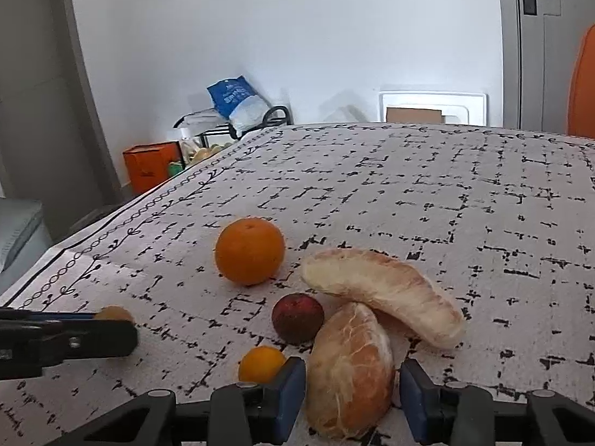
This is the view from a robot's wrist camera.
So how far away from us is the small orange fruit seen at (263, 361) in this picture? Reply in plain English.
Its depth is about 0.16 m.
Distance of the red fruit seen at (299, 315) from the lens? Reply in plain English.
Estimated at 0.19 m.
